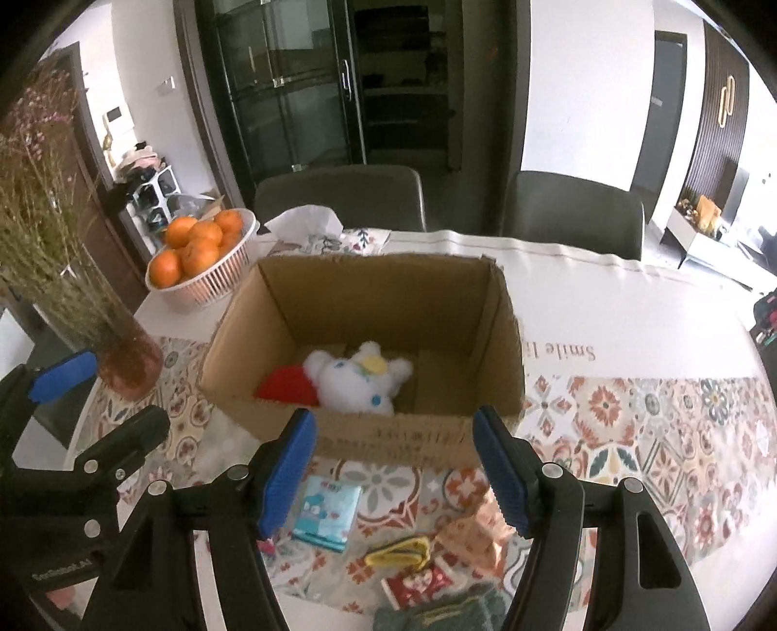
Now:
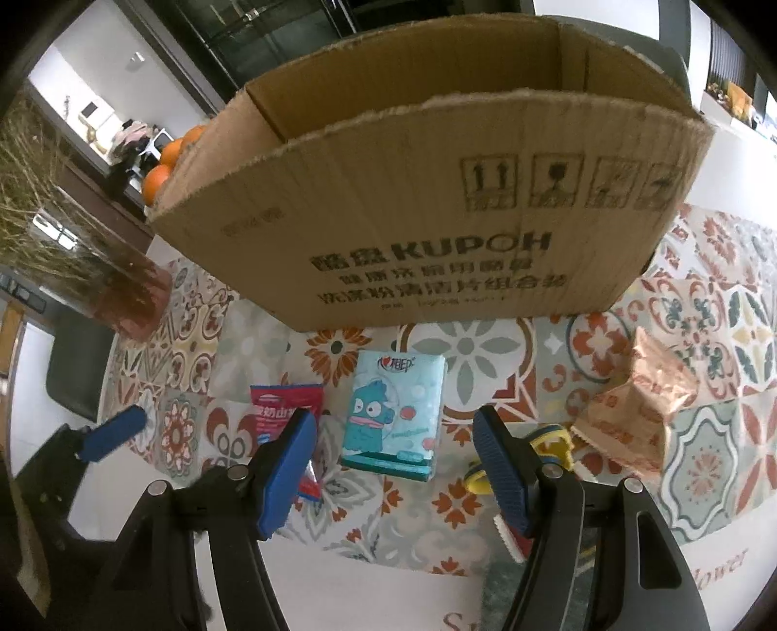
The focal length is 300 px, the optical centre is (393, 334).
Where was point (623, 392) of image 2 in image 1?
[468, 522]
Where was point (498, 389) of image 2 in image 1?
[393, 508]
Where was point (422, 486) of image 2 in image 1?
[339, 556]
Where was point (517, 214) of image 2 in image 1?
[400, 441]
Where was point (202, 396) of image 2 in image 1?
[187, 469]
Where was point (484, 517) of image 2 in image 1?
[376, 579]
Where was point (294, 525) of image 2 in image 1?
hidden
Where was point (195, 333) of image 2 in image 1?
[183, 416]
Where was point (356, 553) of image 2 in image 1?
[294, 592]
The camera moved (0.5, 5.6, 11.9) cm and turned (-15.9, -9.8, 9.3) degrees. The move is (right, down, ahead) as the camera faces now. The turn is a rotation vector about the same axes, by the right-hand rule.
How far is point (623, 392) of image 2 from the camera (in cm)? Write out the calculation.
In image 1: (468, 522)
Lens distortion: too large to triangulate
Depth ≈ 12.4 cm
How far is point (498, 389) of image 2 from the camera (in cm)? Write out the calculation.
In image 1: (393, 508)
Lens distortion: too large to triangulate
Depth ≈ 17.4 cm
